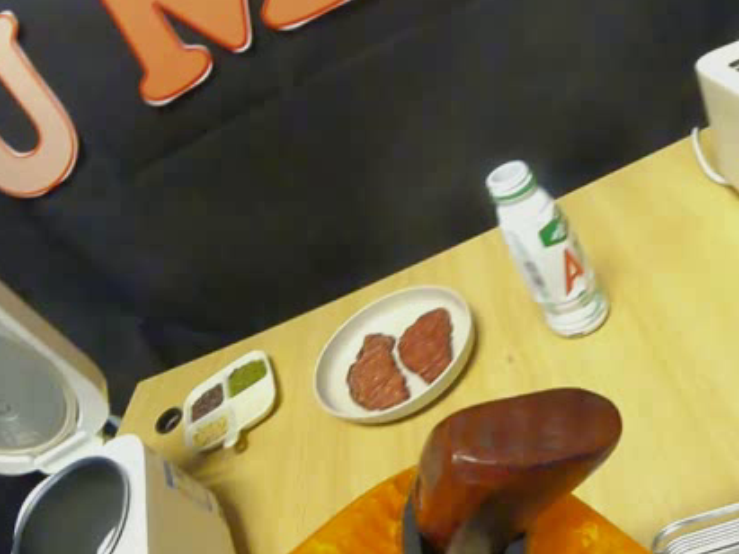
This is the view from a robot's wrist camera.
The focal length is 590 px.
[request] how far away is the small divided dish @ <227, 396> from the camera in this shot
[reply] approximately 0.750 meters
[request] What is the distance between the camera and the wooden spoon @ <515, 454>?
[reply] approximately 0.082 meters
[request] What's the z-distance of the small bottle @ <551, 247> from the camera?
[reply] approximately 0.465 meters
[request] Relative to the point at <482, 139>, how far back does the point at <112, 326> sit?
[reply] approximately 0.253 meters
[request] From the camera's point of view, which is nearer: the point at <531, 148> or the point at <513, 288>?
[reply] the point at <513, 288>
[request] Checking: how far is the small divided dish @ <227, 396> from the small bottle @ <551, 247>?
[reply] approximately 0.495 meters
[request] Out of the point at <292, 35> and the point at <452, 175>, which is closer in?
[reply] the point at <292, 35>
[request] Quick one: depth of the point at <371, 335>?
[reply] approximately 0.685 meters
